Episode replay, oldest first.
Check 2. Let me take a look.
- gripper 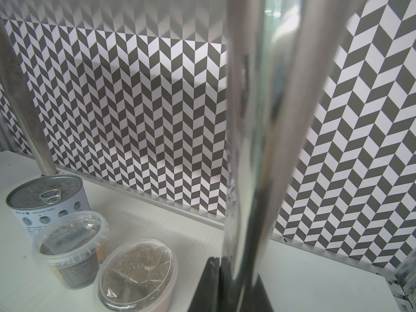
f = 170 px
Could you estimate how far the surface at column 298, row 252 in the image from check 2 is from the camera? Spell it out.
fourteen inches
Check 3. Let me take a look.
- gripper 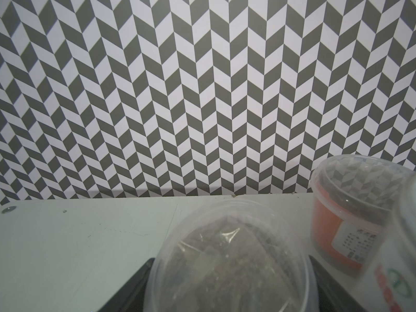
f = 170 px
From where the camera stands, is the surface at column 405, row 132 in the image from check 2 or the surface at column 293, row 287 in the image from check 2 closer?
the surface at column 405, row 132 in the image from check 2
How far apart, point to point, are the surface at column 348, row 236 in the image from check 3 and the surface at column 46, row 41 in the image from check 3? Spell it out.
sixteen inches
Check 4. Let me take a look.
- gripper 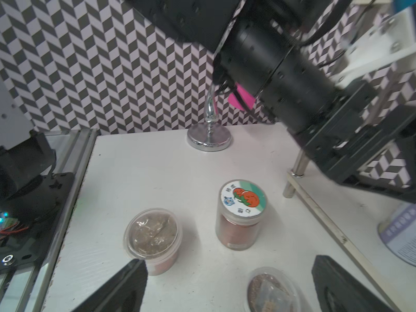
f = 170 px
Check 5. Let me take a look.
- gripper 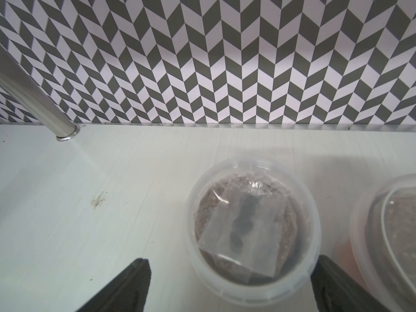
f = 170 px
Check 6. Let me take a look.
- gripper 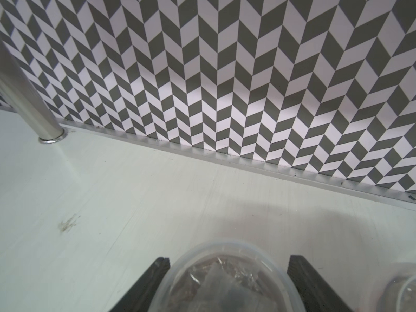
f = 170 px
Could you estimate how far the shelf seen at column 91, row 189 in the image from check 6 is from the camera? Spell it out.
eight inches
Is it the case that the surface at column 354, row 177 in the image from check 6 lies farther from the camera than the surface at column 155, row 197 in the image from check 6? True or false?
true
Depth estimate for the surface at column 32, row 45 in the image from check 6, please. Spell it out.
eleven inches
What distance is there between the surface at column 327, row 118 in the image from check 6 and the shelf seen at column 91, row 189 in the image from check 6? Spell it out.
twelve inches
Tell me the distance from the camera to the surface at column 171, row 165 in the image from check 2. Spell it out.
sixteen inches
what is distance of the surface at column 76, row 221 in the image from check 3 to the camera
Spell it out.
eight inches
